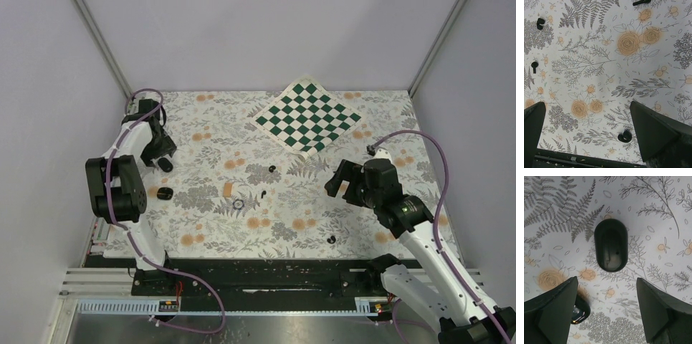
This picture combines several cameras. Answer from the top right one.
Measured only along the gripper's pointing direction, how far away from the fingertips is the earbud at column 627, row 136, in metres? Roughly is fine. About 0.03 metres, forward only.
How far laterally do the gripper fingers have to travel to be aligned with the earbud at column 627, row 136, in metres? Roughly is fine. Should be 0.08 metres to the right.
